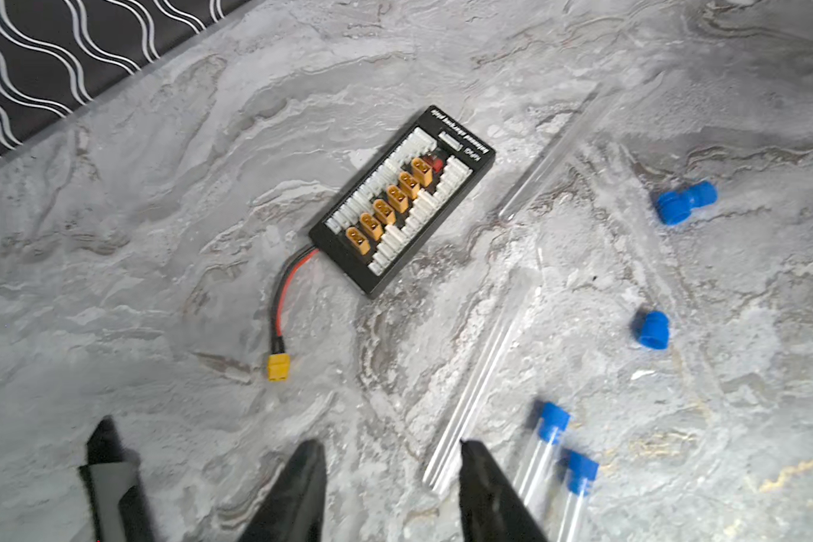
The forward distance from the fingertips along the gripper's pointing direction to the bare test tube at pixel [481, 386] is 13.3 cm.
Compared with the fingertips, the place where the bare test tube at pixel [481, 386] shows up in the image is higher.
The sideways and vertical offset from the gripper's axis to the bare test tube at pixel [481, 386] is 5.7 cm to the right and 11.2 cm down.
